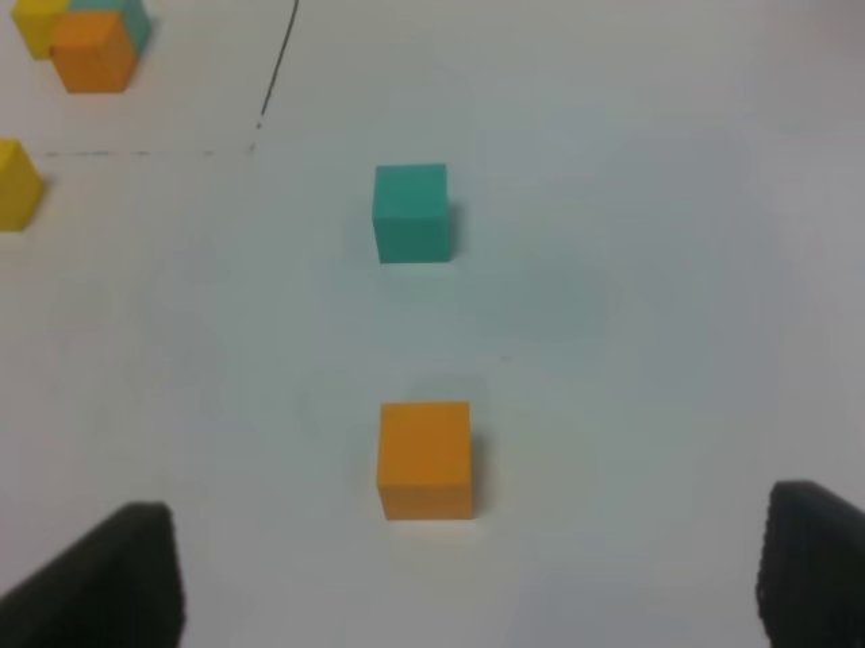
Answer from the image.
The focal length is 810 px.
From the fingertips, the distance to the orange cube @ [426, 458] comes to twenty-three centimetres.
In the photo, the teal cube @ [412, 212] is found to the left of the gripper.
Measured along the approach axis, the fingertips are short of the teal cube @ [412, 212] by thirty-three centimetres.
